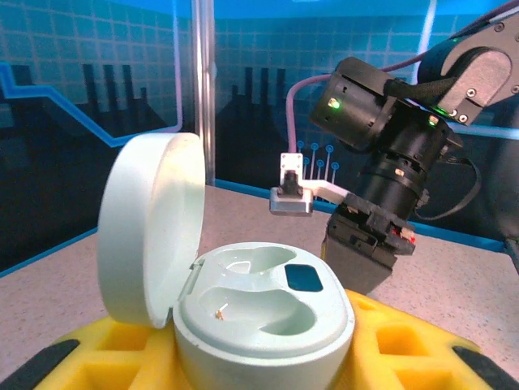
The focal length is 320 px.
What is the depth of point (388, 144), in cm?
28.7
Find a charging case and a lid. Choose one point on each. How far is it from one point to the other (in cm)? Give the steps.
Charging case: pixel (260, 312), depth ~ 6.8 cm
Lid: pixel (134, 205), depth ~ 5.0 cm
Offset across the image ~ 3.1 cm
Depth offset = 6.8 - 5.0 = 1.8 cm
Straight-line distance = sqrt(offset across the image**2 + depth offset**2) = sqrt(3.1**2 + 1.8**2) = 3.6 cm
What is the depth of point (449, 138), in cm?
29.0
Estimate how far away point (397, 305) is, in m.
0.44
